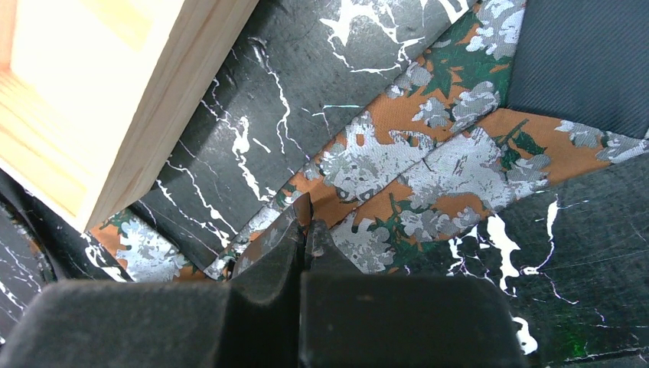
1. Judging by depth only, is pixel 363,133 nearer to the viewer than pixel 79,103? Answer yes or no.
yes
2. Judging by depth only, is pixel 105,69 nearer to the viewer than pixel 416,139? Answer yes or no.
no
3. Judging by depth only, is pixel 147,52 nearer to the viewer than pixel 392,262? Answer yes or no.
yes
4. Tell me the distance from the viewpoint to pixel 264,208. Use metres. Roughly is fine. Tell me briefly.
It's roughly 0.20 m from the lens.
